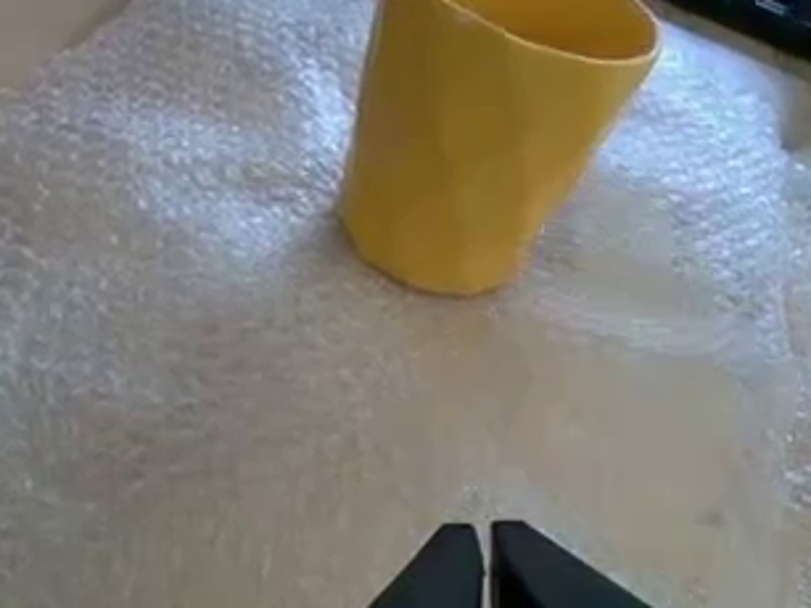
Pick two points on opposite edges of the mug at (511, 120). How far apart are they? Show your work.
Physical size ≈ 8.0 cm
Edge pixels: (361, 89), (604, 140)
Apparent size = √((604 - 361)² + (140 - 89)²) = 248 px
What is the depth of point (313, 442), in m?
0.254
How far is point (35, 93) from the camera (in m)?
0.324
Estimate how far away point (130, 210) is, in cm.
29.6
